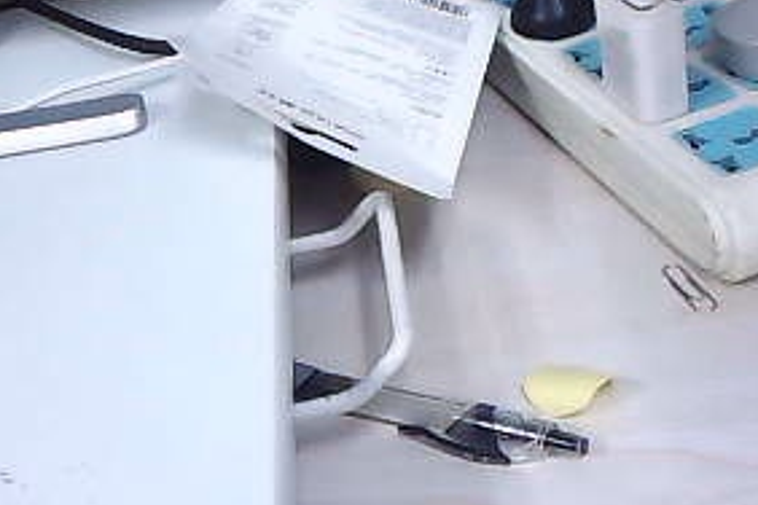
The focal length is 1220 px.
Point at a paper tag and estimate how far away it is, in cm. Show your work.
Position in the image: (356, 57)
Edges: (206, 19), (473, 102)
Size in the image = √((473 - 206)² + (102 - 19)²) = 280 px
Physical size ≈ 10.3 cm
Depth = focal length · physical size / size in the image = 1220 · 10.3 / 280 = 44.9 cm
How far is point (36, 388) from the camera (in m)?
0.316
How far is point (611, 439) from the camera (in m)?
0.350
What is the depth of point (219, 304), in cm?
33.6
